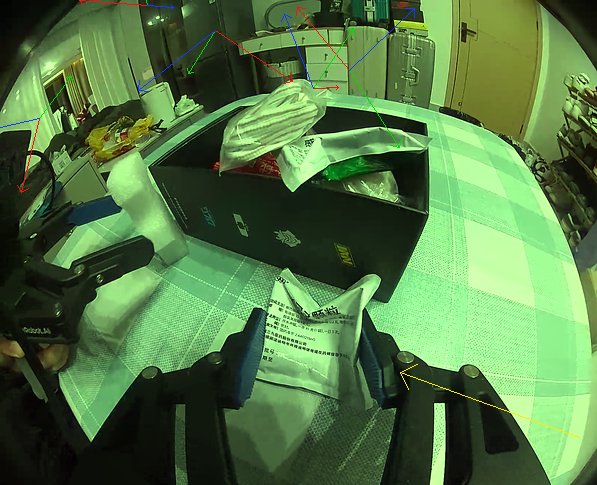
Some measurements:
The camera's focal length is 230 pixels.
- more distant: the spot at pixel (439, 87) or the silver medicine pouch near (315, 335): spot at pixel (439, 87)
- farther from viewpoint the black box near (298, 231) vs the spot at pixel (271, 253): spot at pixel (271, 253)
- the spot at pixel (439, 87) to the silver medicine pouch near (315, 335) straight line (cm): 239.2
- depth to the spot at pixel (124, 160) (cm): 9.9
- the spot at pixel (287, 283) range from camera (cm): 13.2
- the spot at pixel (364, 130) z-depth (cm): 9.0
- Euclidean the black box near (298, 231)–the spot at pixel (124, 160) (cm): 12.4
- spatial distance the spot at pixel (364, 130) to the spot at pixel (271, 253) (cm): 9.0
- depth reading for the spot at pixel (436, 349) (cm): 11.3
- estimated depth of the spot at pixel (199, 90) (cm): 174.5
